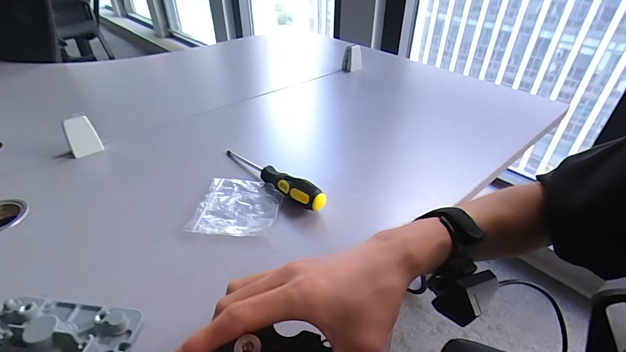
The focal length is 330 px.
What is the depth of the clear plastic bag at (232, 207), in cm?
42.2
